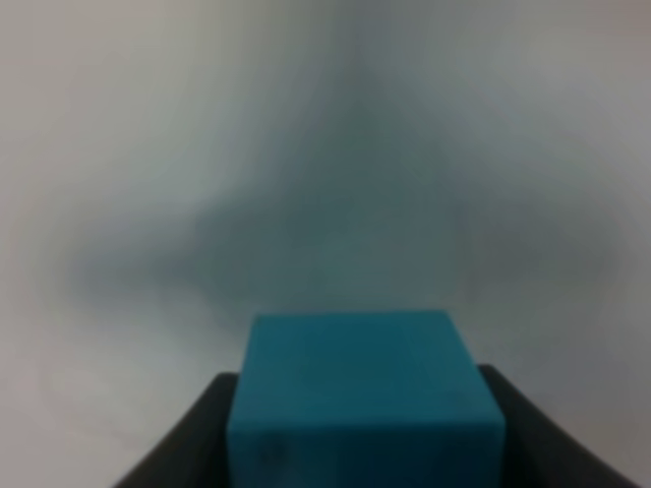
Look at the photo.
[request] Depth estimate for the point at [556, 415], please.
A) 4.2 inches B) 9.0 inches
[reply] A
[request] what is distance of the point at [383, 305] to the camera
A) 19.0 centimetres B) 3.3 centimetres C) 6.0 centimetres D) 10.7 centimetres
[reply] A
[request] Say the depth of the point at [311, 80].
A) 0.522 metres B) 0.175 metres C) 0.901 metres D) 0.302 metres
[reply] B
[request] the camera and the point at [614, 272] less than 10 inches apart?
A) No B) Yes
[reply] B
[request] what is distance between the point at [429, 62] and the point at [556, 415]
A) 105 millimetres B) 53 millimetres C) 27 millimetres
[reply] A
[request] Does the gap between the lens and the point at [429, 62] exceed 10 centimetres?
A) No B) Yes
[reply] B
